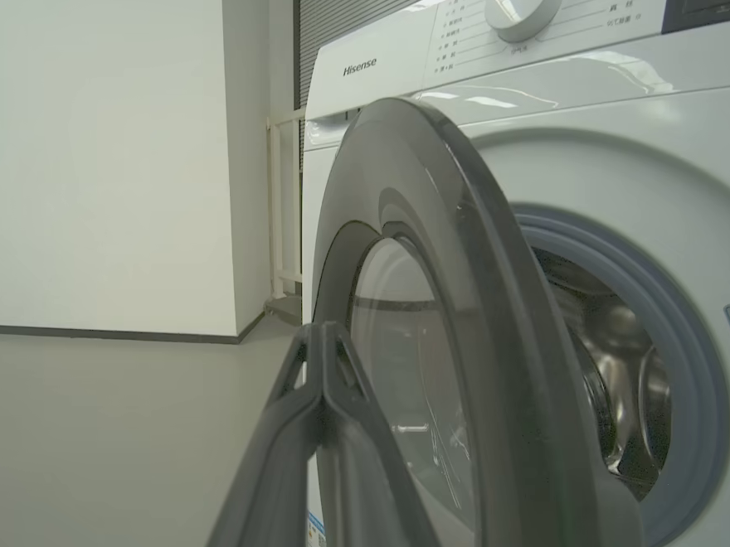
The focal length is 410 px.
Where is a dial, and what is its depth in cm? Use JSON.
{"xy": [526, 4], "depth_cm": 29.3}
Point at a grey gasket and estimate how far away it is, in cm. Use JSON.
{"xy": [678, 302], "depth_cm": 25.7}
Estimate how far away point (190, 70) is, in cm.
150.2
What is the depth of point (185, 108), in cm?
154.1
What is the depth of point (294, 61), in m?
1.85
